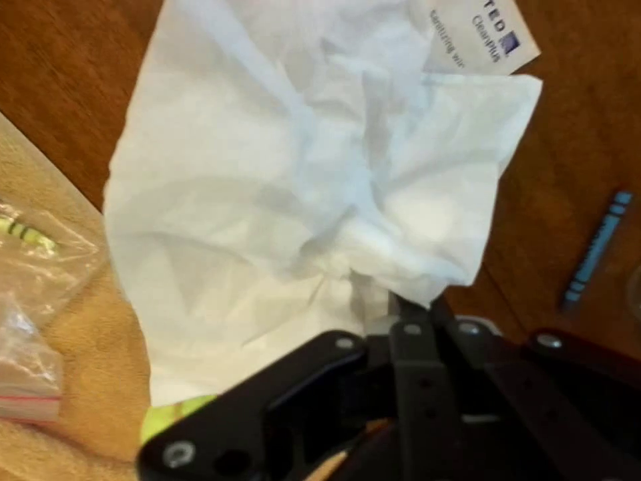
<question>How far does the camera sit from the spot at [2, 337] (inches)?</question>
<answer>12.1 inches</answer>
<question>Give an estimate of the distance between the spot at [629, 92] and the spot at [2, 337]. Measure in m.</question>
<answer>0.396 metres</answer>
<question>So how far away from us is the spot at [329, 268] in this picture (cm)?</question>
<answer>14.7 centimetres</answer>
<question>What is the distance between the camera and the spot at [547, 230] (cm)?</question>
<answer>29.4 centimetres</answer>
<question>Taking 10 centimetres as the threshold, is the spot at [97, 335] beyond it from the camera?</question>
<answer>yes</answer>
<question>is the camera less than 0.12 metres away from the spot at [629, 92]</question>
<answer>no</answer>
